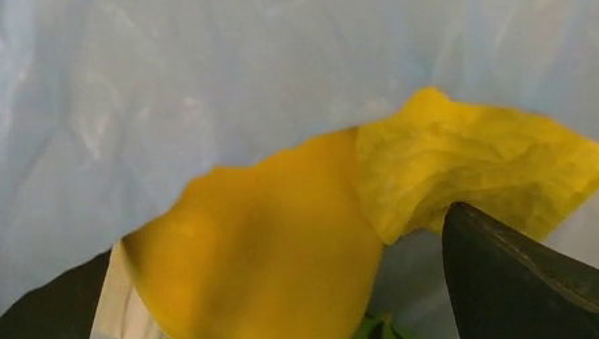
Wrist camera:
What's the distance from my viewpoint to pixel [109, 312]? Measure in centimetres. 18.8
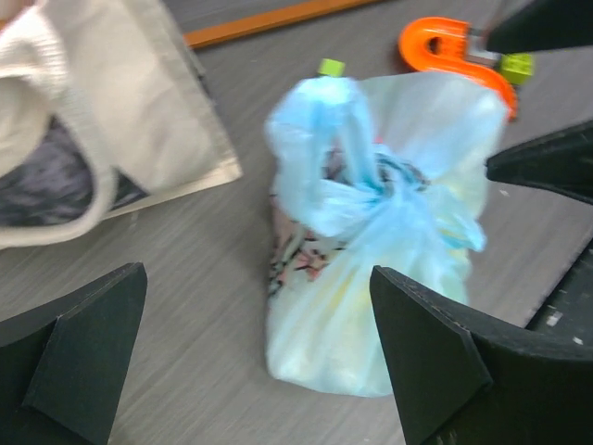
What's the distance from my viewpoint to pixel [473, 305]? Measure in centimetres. 42.9
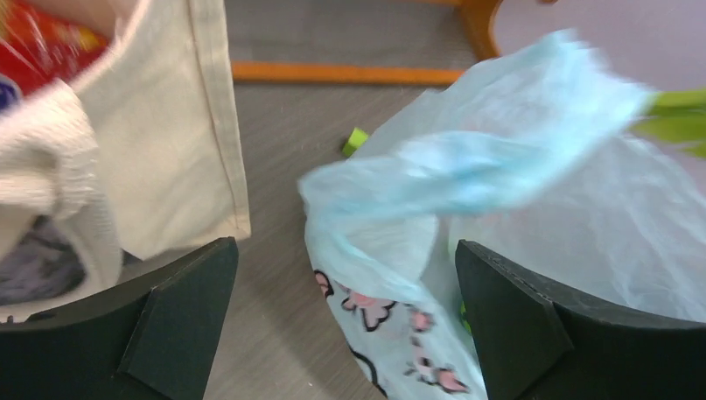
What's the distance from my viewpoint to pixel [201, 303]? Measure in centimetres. 11.4
